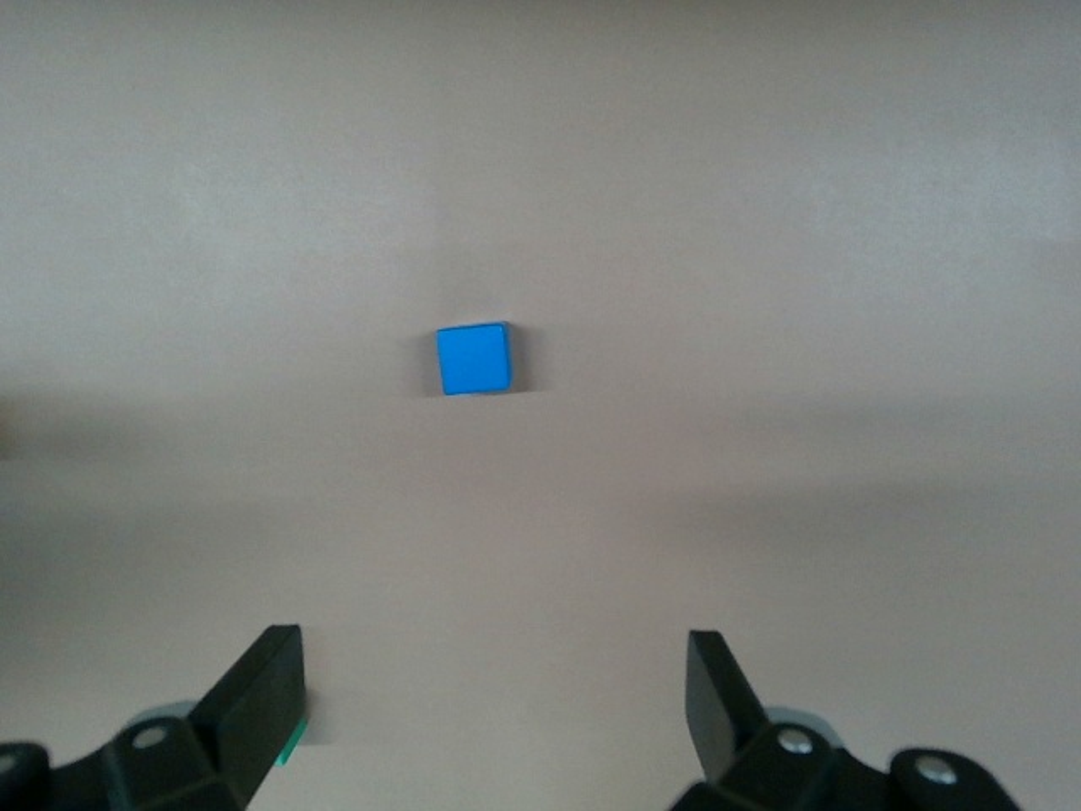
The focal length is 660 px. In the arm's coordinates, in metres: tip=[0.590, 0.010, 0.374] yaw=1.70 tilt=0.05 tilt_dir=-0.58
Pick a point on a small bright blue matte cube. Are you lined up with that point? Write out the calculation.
Small bright blue matte cube: at (475, 353)
Where the gripper would land: (541, 410)
Gap right in the image ≈ -0.047 m
Gap up in the image ≈ 0.049 m
Image right, in the arm's axes = (cos(yaw), sin(yaw)) = (cos(1.70), sin(1.70)) = (-0.129, 0.992)
Image up, in the arm's axes = (-sin(yaw), cos(yaw)) = (-0.992, -0.129)
Move = gap right × image right + gap up × image up = -0.047 × (-0.129, 0.992) + 0.049 × (-0.992, -0.129) = (-0.043, -0.053) m
New position = tip + move = (0.590, 0.010) + (-0.043, -0.053) = (0.547, -0.043) m
Distance to move = √((-0.043)² + (-0.053)²) = 0.068 m
Lined up (within 0.02 m)? 0.068 ≥ 0.02, so no
